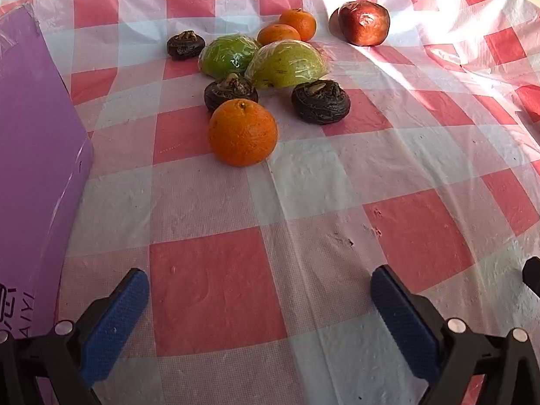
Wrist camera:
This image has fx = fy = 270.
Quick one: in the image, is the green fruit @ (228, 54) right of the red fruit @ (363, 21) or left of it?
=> left
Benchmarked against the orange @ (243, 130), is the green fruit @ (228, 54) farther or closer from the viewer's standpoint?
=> farther
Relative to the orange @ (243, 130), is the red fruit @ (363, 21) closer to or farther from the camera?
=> farther
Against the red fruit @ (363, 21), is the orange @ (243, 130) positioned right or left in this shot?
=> left
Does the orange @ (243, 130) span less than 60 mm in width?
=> yes
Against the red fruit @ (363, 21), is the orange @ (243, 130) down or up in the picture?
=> down
